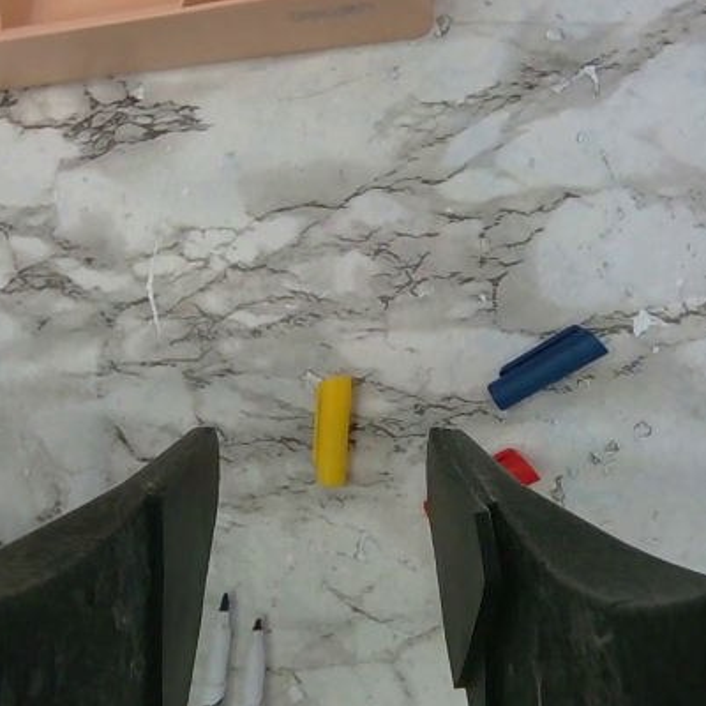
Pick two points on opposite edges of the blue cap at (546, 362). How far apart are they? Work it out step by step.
Physical span ≈ 4.0 cm
Edges: (491, 393), (595, 336)
Span in the image = sqrt((595 - 491)^2 + (393 - 336)^2) = 119 px
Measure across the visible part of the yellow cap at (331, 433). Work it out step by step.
Physical span ≈ 4.0 cm
Edges: (328, 484), (335, 377)
Span in the image = sqrt((335 - 328)^2 + (484 - 377)^2) = 107 px
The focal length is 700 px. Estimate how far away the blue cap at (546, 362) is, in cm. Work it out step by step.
Distance from the camera = focal length * physical span / span in the image = 700 * 4.0 / 119 = 23.5 cm
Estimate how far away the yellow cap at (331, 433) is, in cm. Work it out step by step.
Distance from the camera = focal length * physical span / span in the image = 700 * 4.0 / 107 = 26.2 cm
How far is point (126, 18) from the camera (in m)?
0.249
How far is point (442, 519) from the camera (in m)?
0.128
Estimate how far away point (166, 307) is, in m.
0.291
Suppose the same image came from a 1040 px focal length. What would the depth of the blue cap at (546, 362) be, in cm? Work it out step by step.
Distance from the camera = focal length * physical span / span in the image = 1040 * 4.0 / 119 = 35.0 cm
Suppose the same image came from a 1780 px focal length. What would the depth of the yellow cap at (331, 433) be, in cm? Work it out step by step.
Distance from the camera = focal length * physical span / span in the image = 1780 * 4.0 / 107 = 66.5 cm
